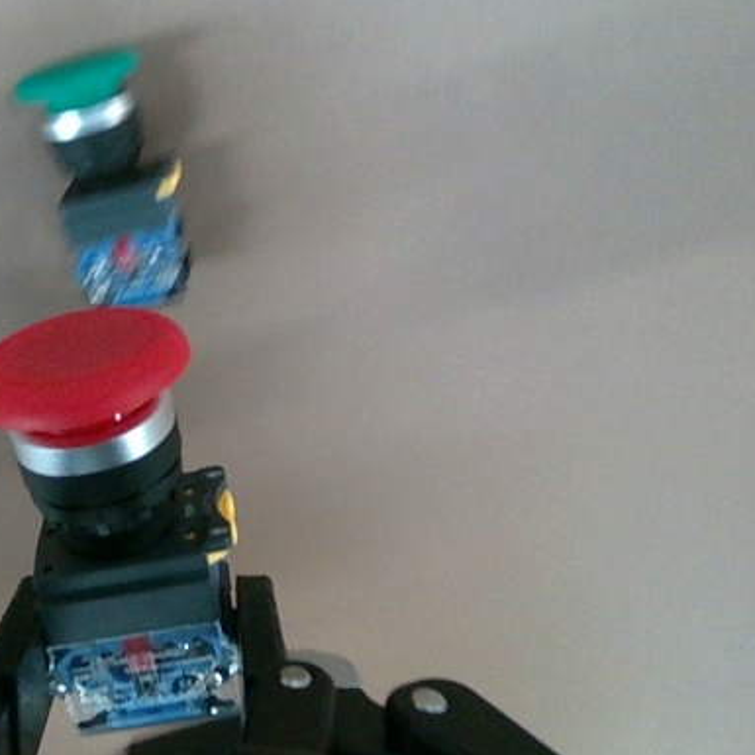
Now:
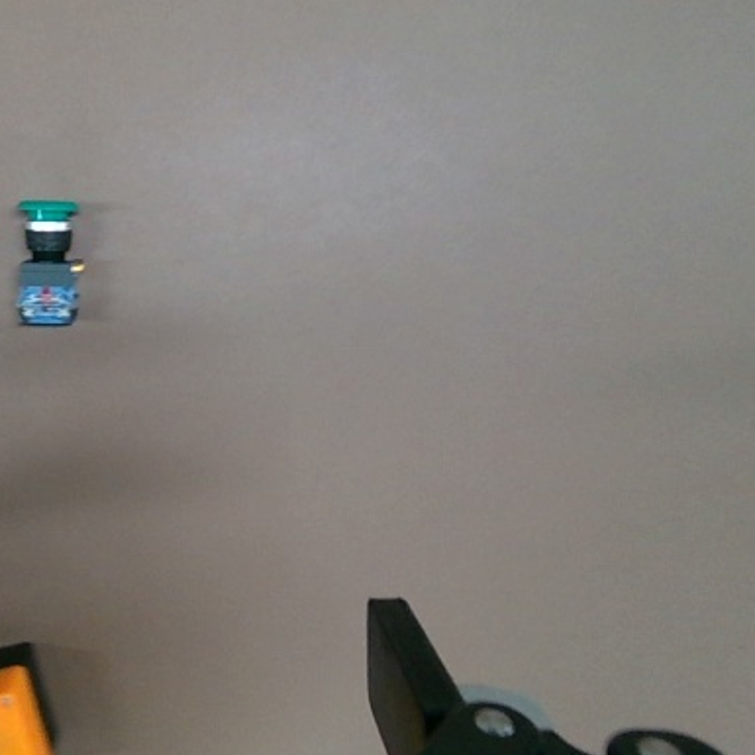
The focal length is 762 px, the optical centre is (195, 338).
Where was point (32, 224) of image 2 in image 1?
[59, 128]
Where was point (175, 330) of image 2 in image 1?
[375, 238]
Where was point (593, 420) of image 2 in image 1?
out of view
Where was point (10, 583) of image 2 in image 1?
hidden
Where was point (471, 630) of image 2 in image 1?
out of view
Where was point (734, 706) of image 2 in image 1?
out of view
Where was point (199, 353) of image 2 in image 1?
[427, 269]
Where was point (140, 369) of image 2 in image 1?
[324, 319]
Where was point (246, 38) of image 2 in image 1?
out of view
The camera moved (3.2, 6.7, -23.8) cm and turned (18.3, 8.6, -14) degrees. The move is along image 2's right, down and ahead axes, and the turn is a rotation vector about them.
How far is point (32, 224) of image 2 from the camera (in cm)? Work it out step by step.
Match in image 1: (59, 128)
Lens distortion: small
Without the rotation = (59, 128) rotated by (-18.3, -8.6, 14) degrees = (-29, 332)
Disparity in y = 332 − 224 = 108 px
Pixels from centre = 332 − 338 = -6 px
Depth = (focal length × move down − pixels from centre × move ahead) / disparity = (762 × 6.7 − (-6) × (-23.8)) / 108 = (5105.4 − 142.8) / 108 = 4962.6 / 108 = 46.0 cm
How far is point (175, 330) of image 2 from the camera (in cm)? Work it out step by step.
Match in image 1: (375, 238)
Lens distortion: small
Without the rotation = (375, 238) rotated by (-18.3, -8.6, 14) degrees = (248, 514)
Disparity in y = 514 − 330 = 184 px
Pixels from centre = 514 − 338 = 176 px
Depth = (focal length × move down − pixels from centre × move ahead) / disparity = (762 × 6.7 − 176 × (-23.8)) / 184 = (5105.4 − (-4188.8)) / 184 = 9294.2 / 184 = 50.5 cm
